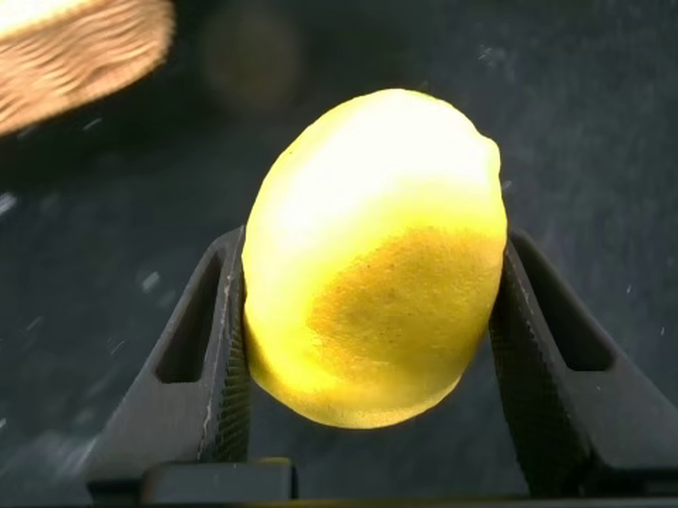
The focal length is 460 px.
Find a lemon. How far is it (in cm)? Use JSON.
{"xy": [376, 230], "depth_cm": 7.4}
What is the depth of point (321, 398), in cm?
8.8
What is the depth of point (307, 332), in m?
0.081
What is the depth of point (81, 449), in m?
0.167
